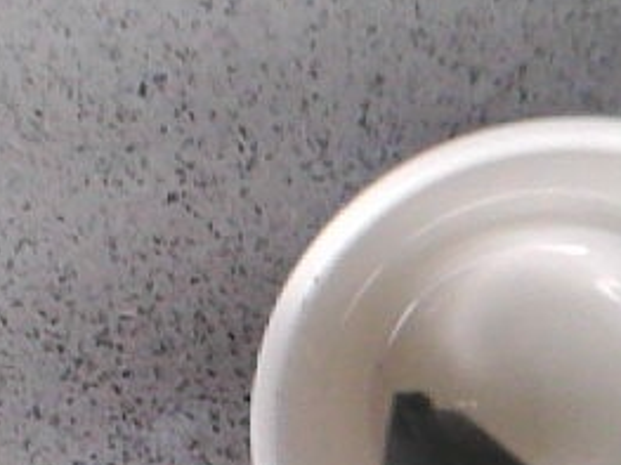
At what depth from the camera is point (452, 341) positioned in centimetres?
25.7

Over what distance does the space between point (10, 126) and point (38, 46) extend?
22 millimetres

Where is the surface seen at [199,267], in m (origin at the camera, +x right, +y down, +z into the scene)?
(-0.026, 0.008, 0.275)

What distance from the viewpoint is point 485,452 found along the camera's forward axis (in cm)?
10.8

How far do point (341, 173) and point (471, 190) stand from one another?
0.076 m

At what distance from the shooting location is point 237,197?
0.904 feet

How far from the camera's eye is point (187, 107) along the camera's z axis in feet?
0.919

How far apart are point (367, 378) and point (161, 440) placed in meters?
0.059

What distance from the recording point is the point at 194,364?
0.893ft

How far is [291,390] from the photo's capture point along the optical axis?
18.5 cm

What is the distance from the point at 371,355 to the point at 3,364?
0.096 m

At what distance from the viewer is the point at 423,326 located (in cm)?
25.7

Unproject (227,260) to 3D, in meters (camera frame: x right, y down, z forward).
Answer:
(-0.020, 0.007, 0.274)

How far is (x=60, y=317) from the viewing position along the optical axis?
0.279 m

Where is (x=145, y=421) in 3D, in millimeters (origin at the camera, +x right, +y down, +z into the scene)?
(-39, 45, 272)

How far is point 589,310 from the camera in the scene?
0.834 feet

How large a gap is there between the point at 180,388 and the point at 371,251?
0.309 feet
